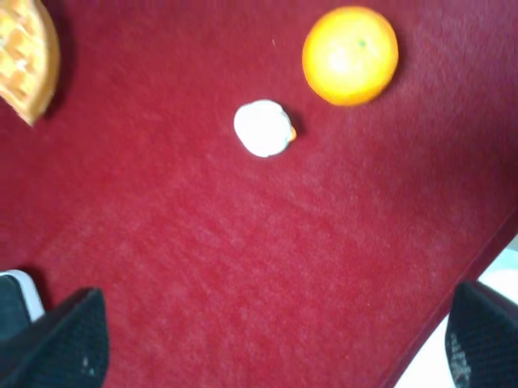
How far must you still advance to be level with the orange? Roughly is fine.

Approximately 11 in.

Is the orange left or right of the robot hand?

Should be right.

